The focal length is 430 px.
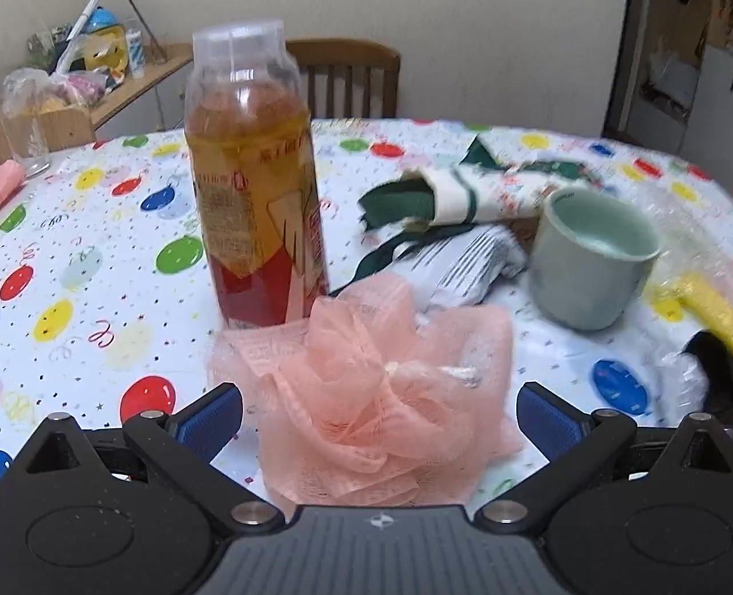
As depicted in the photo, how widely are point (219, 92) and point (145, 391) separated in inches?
7.12

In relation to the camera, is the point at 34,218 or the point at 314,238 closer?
the point at 314,238

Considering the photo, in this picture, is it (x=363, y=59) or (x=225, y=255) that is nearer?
(x=225, y=255)

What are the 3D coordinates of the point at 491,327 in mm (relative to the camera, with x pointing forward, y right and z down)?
(175, 52, 13)

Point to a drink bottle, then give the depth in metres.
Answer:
[251, 178], 0.189 metres

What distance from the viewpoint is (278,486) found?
163 millimetres

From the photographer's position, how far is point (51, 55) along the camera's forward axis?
2.100 ft

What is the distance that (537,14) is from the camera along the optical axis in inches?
38.01

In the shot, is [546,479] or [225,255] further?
[225,255]

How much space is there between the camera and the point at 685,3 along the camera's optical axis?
178.1 cm

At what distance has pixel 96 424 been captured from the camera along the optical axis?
0.713 ft

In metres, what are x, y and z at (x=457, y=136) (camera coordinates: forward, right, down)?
(0.526, 0.119, -0.211)

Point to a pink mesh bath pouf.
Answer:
(377, 396)

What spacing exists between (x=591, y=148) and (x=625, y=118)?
2.784 metres

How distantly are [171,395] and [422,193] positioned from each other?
0.207 meters

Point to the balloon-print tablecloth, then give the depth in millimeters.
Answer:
(70, 257), 341 millimeters

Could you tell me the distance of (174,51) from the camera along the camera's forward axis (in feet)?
3.154

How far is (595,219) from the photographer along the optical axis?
288 mm

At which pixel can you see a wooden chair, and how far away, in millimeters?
(350, 74), 1055 millimeters

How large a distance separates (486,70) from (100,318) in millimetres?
1190

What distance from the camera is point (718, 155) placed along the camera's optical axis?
1.688m
